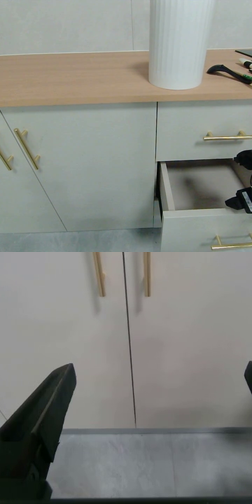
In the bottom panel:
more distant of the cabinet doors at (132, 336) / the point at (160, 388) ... point at (160, 388)
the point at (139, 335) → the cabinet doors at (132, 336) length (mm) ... 16
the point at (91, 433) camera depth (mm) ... 887
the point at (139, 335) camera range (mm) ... 508
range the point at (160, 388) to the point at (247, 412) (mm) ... 300
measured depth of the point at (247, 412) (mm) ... 680
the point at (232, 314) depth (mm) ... 460
